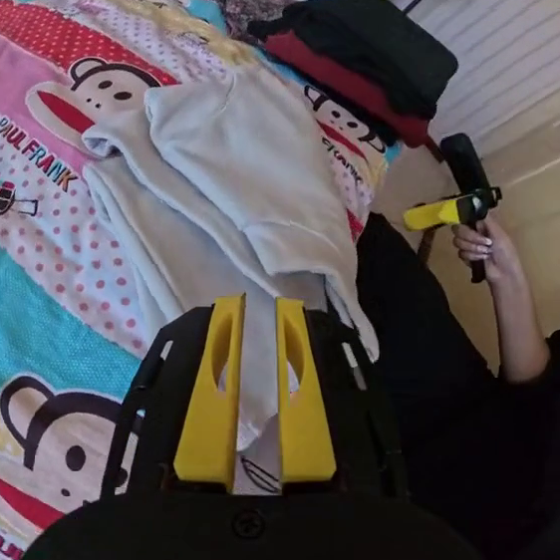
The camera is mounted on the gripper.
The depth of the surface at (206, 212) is 205 mm.
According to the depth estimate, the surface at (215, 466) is 58 mm from the camera.
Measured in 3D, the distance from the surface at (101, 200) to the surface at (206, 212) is 81 mm.
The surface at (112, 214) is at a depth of 174 mm.
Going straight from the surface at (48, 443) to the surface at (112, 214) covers 160 mm.
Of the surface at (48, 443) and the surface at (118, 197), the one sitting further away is the surface at (118, 197).
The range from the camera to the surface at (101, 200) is 178 mm.
